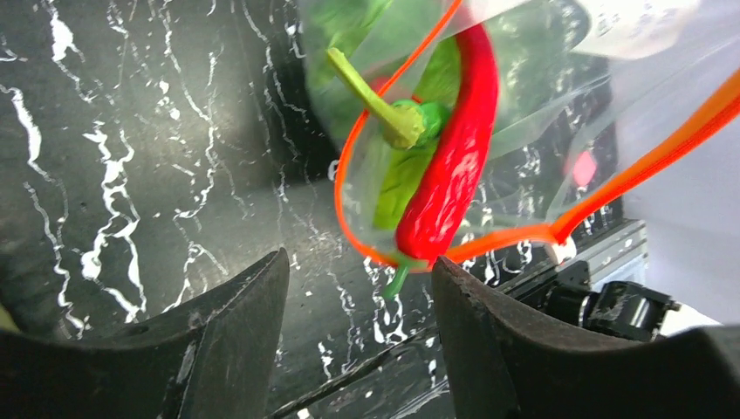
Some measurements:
Question: Is the red chili @ [438, 205] less than 10 cm from the gripper's fingertips?
Answer: yes

